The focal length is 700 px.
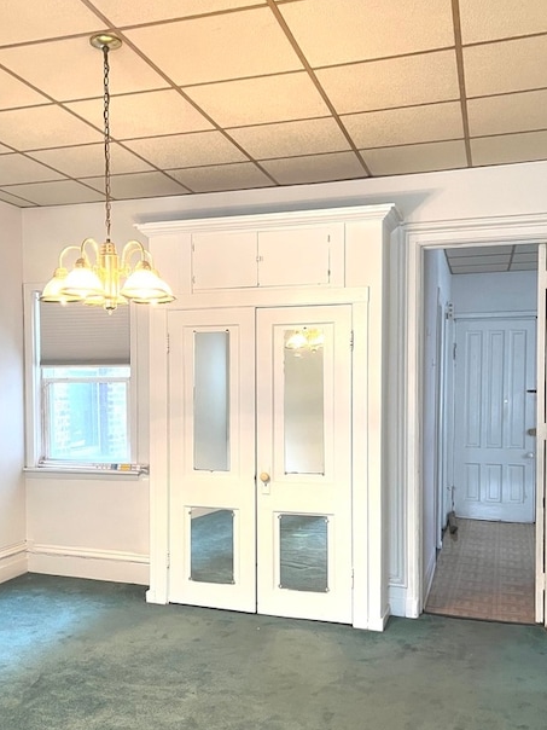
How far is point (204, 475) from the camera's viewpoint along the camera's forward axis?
4.64 meters

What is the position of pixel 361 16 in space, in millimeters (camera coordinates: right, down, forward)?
(314, -1256, 2667)

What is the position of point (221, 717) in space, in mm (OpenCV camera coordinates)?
(-235, 1604, 3081)

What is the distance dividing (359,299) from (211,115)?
1406mm

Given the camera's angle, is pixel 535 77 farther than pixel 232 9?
Yes

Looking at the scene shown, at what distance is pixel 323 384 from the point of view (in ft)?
14.6

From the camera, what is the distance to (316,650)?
12.7ft

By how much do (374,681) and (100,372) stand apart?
3067 millimetres

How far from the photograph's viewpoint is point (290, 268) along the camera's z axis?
449cm

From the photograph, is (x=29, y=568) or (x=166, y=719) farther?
(x=29, y=568)

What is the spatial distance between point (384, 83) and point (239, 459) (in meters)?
2.39

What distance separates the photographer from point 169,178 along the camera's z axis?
15.3ft

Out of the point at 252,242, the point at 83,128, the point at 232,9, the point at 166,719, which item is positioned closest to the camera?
the point at 232,9

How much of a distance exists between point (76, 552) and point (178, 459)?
1338 mm

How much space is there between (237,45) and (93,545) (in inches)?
149

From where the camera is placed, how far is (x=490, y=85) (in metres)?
3.28

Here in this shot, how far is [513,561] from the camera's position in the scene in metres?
6.15

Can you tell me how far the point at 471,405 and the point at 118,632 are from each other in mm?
5328

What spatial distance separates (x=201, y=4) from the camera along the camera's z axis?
8.31ft

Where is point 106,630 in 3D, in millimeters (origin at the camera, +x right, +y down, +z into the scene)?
(-1024, 1630, 4156)

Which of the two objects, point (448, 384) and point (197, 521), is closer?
point (197, 521)

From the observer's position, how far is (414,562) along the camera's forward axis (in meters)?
4.54

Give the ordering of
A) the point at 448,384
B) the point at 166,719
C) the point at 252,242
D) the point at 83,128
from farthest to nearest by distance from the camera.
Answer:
the point at 448,384 → the point at 252,242 → the point at 83,128 → the point at 166,719
